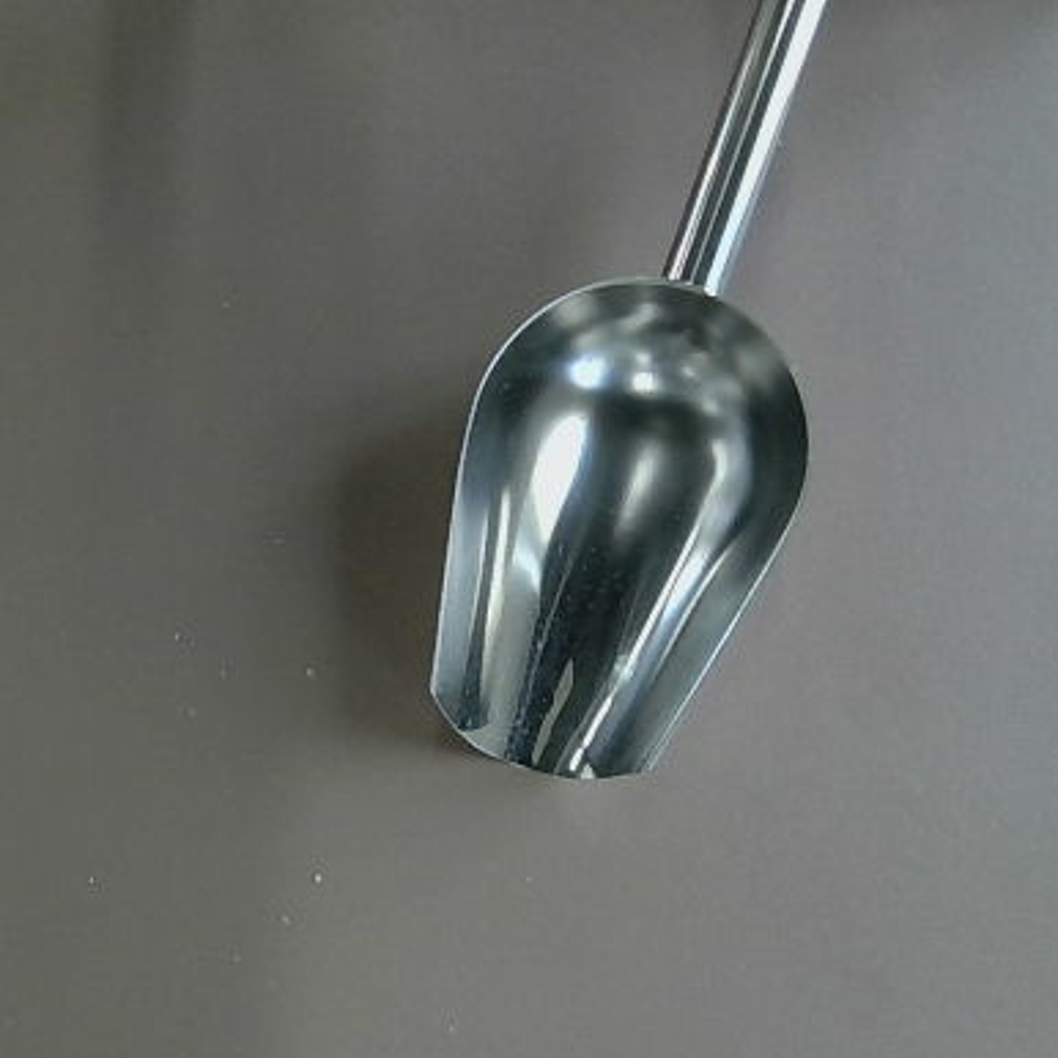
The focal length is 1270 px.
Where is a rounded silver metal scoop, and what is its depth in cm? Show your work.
Position in the image: (631, 483)
Endpoints: (508, 341), (799, 396)
Size in the image = sqrt((799 - 508)**2 + (396 - 341)**2) = 296 px
Physical size ~ 8.2 cm
Depth = focal length * physical size / size in the image = 1270 * 8.2 / 296 = 35.2 cm
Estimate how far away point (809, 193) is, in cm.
39.9
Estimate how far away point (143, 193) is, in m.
0.40
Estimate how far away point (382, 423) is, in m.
0.40
